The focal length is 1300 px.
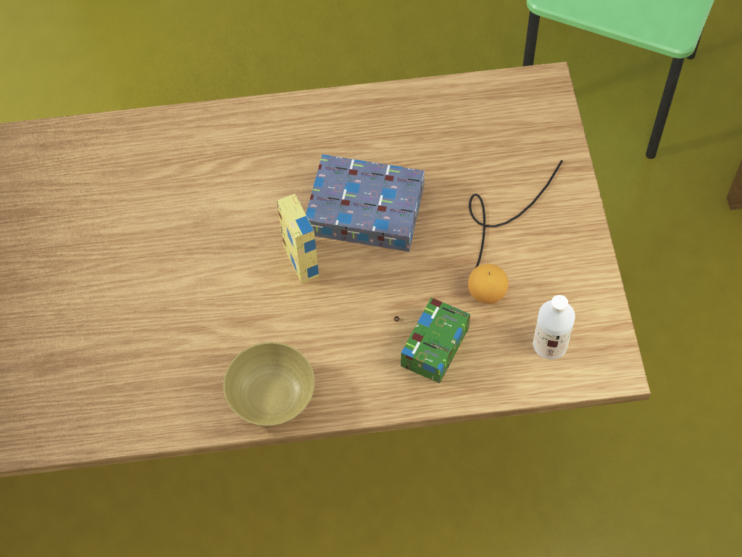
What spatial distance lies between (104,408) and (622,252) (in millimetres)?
1559

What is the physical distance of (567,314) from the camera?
239.1 cm

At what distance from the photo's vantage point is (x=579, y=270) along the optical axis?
259.8 cm

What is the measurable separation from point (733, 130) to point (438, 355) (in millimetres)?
1585

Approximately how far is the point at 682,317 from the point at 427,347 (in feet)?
3.704

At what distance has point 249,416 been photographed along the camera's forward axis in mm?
2431

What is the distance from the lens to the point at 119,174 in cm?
273.5

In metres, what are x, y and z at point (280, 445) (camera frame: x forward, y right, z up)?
(3.186, -0.223, -0.410)

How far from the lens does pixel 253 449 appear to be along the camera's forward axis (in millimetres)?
3182

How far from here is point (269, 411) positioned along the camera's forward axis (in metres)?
2.454

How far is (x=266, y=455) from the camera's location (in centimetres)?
317.4

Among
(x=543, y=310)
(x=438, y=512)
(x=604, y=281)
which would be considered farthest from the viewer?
(x=438, y=512)

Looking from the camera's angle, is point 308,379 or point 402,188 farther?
point 402,188

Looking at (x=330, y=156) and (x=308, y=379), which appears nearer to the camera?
(x=308, y=379)

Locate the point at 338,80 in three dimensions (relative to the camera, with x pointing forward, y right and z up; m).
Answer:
(3.744, -0.095, 0.570)

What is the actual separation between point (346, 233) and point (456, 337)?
0.331 m

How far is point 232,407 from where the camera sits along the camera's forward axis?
2.409 m
